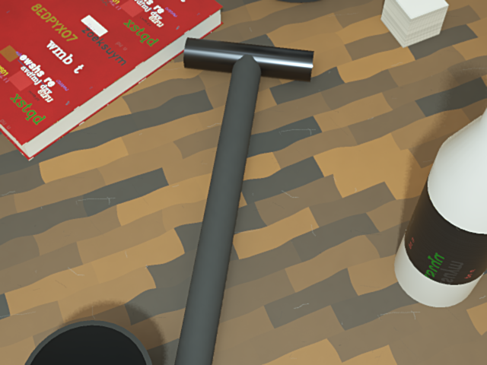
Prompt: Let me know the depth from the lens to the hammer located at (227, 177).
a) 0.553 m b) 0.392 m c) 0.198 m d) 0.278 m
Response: a) 0.553 m

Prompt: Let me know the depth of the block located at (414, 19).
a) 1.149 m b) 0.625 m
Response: b) 0.625 m

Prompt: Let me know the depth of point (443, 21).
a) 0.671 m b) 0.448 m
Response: a) 0.671 m

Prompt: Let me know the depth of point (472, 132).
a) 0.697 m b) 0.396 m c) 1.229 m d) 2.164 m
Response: b) 0.396 m

